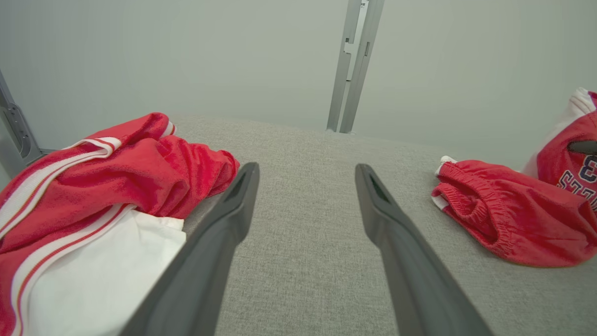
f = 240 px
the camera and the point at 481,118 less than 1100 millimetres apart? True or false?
true

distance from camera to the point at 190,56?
Depth: 64.6 centimetres.

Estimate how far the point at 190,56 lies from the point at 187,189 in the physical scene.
Roughly 57.3 centimetres in a straight line.

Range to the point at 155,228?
Roughly 19.8 centimetres from the viewpoint.

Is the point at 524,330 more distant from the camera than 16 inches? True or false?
false

